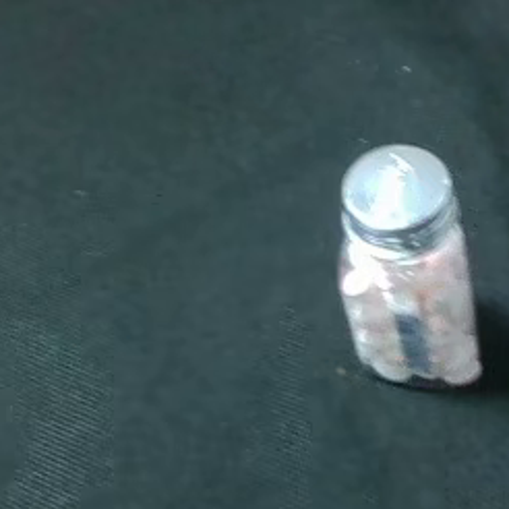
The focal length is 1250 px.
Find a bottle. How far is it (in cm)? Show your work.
Position in the image: (406, 290)
Edge pixels: (340, 278), (467, 259)
Size in pixels = √((467 − 340)² + (278 − 259)²) = 128 px
True size ≈ 4.0 cm
Distance = focal length × true size ÷ size in pixels = 1250 × 4.0 ÷ 128 = 39.1 cm
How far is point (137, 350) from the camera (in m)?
0.441
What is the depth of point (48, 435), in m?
0.428
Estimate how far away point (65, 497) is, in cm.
41.5
